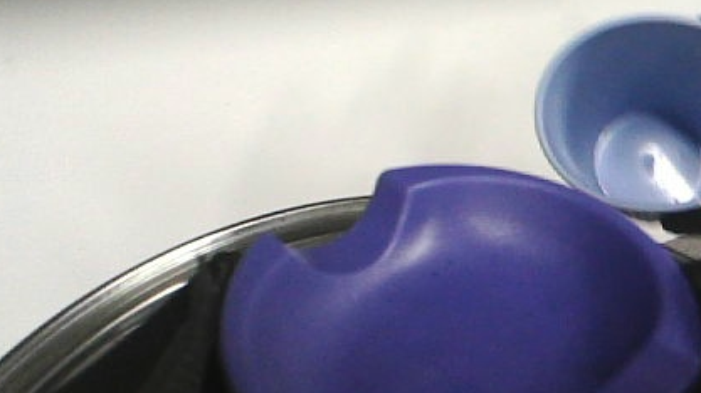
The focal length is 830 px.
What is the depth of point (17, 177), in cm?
40.5
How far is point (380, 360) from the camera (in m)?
0.097
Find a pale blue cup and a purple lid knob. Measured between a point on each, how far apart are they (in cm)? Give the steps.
Pale blue cup: at (658, 116), depth ≈ 34.8 cm
Purple lid knob: at (454, 340), depth ≈ 10.1 cm
Gap in the image plane ≈ 8.5 cm
Depth gap = 34.8 - 10.1 = 24.7 cm
Total distance = √(gap in the image plane² + depth gap²) = √(8.5² + 24.7²) = 26.1 cm
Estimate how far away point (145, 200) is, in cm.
44.4
